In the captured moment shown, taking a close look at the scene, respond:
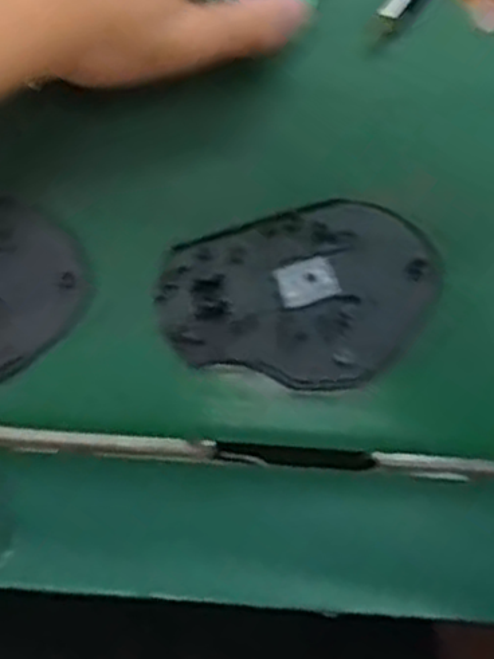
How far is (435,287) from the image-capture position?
409mm

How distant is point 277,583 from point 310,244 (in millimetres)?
132

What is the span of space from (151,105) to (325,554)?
0.653 ft

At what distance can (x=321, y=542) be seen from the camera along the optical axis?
0.40 meters

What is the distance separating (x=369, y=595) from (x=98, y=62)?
22.8 cm

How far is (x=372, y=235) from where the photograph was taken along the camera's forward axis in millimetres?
409

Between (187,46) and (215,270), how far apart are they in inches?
3.58

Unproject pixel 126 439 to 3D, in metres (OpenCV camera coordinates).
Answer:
(-0.047, 0.043, 0.393)

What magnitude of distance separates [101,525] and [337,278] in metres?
0.13

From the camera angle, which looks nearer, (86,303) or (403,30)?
(86,303)

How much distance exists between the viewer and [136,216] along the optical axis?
40.8 centimetres

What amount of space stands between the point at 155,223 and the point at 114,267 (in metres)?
0.03

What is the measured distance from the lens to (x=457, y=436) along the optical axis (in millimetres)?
401

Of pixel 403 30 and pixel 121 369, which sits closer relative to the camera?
pixel 121 369

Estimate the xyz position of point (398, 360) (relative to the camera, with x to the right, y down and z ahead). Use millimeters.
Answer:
(60, 12, 403)

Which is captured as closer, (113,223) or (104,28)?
(104,28)

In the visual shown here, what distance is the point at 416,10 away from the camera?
1.442 feet

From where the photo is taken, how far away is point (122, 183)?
16.22 inches

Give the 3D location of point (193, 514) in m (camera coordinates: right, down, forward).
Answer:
(-0.021, 0.071, 0.389)

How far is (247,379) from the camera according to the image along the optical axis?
0.40m

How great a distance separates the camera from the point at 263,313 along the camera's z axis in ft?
1.31
